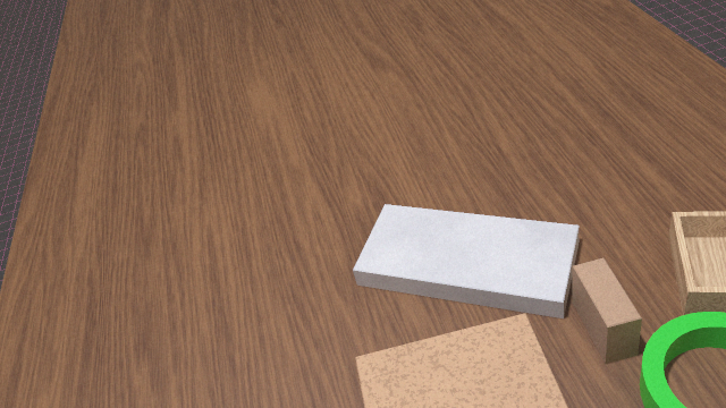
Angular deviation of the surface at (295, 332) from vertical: 90°
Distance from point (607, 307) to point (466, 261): 12 centimeters
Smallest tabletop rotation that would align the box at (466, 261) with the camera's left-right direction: 21°
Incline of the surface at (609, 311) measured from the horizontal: 0°
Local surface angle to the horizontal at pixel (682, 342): 89°
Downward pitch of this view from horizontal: 41°
